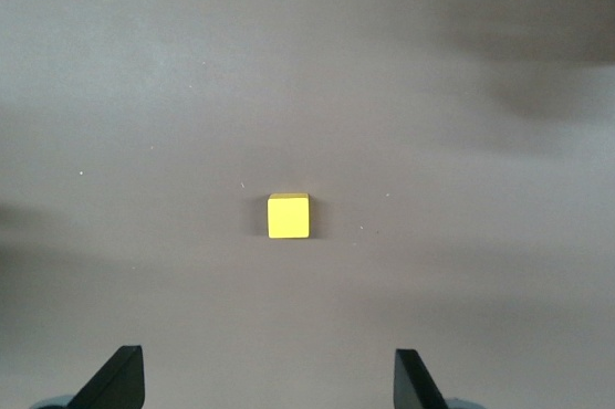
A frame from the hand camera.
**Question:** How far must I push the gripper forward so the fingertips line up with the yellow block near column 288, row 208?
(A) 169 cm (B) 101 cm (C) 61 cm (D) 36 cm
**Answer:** D

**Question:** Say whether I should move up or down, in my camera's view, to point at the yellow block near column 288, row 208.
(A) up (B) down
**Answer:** A

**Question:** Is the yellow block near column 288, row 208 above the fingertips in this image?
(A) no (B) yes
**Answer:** B

